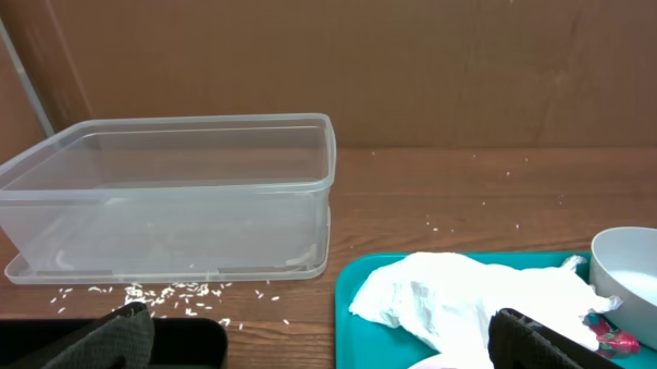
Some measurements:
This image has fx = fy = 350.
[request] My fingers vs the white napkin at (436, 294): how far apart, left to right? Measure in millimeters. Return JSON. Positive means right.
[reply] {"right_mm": 85}
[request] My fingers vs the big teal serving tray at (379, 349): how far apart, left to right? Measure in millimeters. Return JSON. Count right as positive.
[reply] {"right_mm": 43}
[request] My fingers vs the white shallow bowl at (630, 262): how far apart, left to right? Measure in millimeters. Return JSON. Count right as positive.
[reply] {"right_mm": 282}
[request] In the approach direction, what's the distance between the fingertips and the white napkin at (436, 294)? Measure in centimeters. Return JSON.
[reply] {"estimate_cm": 13.4}
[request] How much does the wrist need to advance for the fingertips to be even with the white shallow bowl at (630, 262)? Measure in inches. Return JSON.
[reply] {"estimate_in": 7.5}
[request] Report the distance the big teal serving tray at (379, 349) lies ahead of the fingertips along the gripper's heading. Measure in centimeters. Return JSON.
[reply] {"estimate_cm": 11.9}
